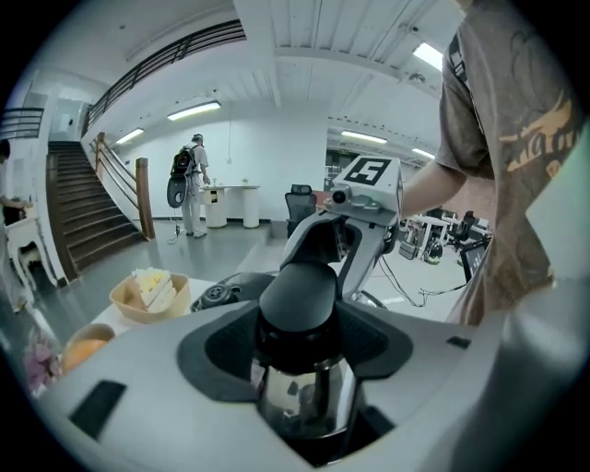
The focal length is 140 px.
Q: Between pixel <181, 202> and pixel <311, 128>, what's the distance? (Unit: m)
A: 2.663 metres.
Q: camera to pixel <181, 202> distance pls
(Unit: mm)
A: 1627 millimetres.
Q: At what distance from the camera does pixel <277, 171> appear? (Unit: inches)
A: 103.0 inches.
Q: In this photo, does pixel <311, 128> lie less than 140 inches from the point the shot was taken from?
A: Yes.
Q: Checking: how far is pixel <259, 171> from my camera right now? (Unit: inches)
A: 102.5 inches.
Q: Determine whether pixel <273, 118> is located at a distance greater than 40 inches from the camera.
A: Yes.
